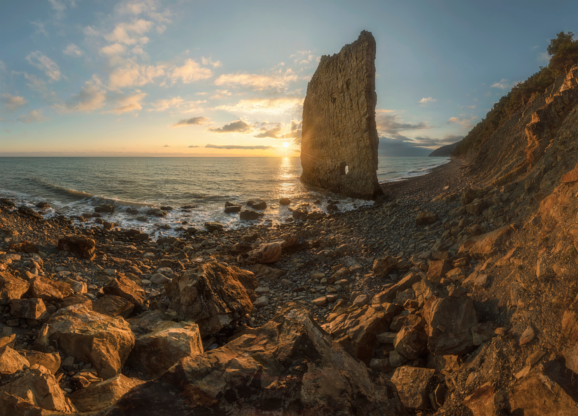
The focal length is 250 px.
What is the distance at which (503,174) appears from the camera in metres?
11.6

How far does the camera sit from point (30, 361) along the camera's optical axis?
3.08m

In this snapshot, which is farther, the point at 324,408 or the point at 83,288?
the point at 83,288

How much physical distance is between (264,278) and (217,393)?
588cm

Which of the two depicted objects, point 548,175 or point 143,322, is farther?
point 548,175

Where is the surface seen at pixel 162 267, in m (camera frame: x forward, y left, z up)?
(8.72, 4.43, -2.10)

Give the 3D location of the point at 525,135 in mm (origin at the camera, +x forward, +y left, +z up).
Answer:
(16234, -15497, 4738)

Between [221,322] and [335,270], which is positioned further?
[335,270]

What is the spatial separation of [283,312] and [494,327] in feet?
10.1

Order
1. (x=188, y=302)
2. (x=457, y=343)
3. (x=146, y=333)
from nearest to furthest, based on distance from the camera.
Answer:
(x=457, y=343), (x=146, y=333), (x=188, y=302)

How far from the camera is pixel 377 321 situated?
4621 mm

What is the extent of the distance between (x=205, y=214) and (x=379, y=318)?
15388mm

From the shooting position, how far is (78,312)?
4141 mm

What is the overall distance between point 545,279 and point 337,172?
20.2 m

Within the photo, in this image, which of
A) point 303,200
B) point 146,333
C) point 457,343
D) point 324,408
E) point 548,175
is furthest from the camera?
point 303,200

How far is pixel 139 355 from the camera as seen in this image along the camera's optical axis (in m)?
3.83

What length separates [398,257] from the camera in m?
7.76

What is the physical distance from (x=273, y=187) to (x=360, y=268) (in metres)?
23.9

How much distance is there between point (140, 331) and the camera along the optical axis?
459 centimetres

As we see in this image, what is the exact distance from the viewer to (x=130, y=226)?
14.3 meters

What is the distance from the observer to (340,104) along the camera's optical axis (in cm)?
2120

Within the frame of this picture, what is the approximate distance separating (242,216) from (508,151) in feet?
60.2

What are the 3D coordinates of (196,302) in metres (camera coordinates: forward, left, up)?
(5.36, 1.99, -2.05)
